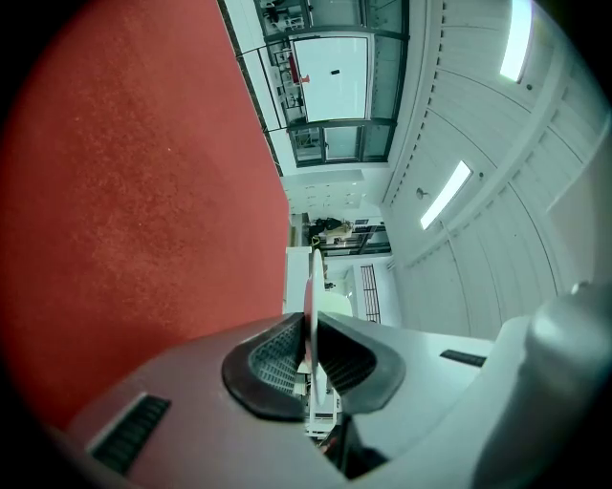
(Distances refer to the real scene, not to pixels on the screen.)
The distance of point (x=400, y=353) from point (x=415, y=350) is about 0.9 cm.
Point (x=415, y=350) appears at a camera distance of 5.5 cm.
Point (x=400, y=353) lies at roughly 5.7 cm from the camera.
